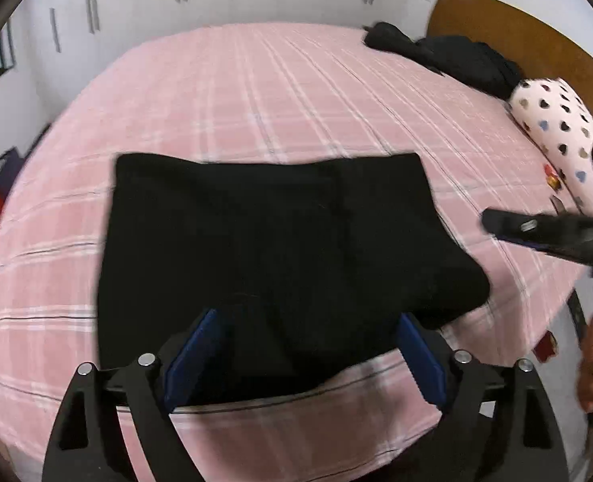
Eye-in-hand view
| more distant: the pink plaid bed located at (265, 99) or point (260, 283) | The pink plaid bed located at (265, 99) |
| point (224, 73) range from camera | 16.5 in |
